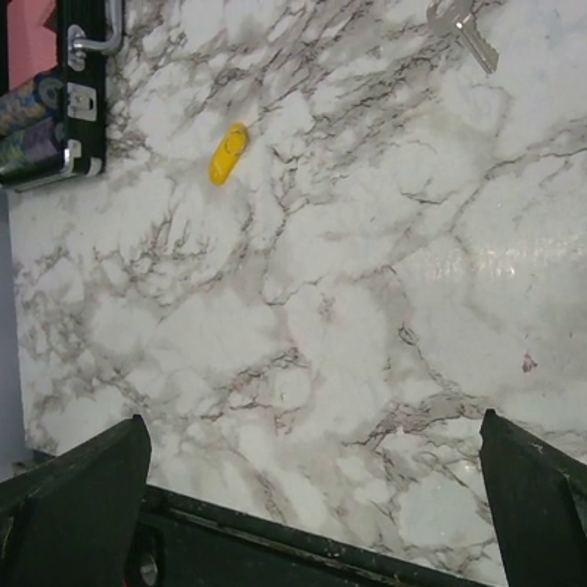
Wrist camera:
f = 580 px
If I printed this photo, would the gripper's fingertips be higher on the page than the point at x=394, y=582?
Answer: Yes.
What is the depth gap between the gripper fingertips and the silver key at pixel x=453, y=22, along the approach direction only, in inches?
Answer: About 8.6 inches, forward only.
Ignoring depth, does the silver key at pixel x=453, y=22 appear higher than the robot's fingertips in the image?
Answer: Yes.
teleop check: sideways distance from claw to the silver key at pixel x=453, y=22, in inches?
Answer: About 2.5 inches right, I think.
